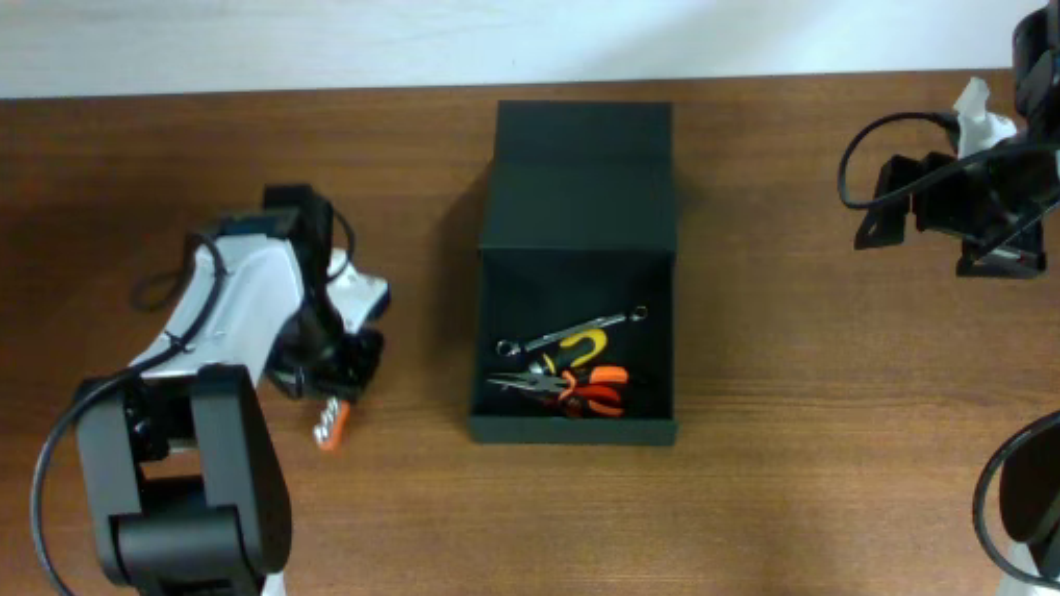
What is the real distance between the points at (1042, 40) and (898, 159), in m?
0.13
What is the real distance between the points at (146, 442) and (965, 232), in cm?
58.5
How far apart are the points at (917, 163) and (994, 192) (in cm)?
7.8
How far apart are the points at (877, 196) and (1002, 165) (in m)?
0.11
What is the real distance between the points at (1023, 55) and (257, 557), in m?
0.61
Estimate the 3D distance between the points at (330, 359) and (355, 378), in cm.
3.1
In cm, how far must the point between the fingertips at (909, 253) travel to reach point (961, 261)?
4.8
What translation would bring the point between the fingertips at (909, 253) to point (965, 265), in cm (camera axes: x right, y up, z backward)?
4.7, -1.1, 0.3
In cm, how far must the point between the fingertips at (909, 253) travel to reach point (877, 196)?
7.7
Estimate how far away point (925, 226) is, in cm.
71.3
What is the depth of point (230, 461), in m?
0.52
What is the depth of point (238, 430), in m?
0.51
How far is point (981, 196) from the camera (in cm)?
69.5
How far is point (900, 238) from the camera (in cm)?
73.2
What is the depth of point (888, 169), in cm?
74.2
